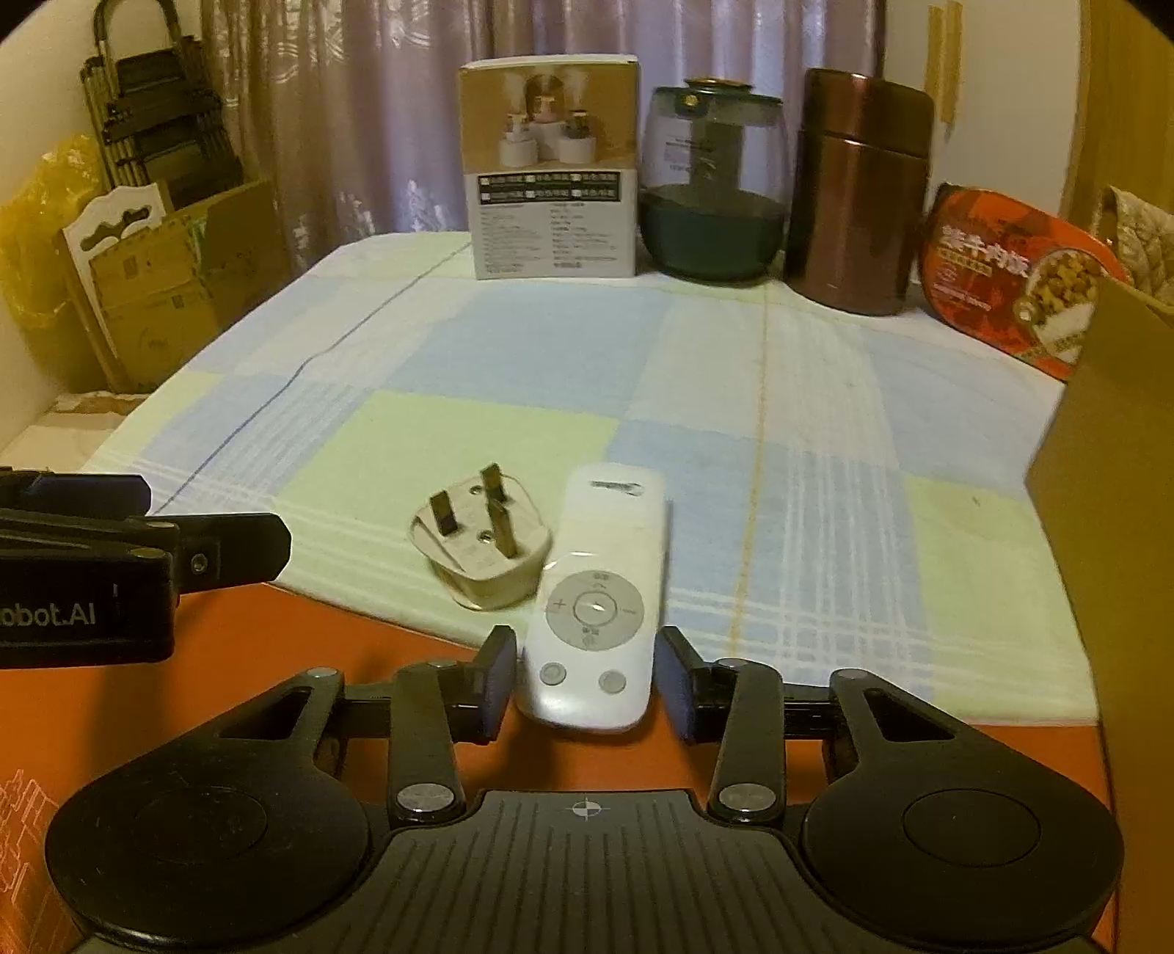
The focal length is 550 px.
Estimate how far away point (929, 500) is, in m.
0.228
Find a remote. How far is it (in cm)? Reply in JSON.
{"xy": [585, 671], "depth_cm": 15.7}
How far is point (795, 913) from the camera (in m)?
0.039
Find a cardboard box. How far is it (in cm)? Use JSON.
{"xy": [177, 282], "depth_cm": 75.3}
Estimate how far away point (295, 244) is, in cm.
140.1
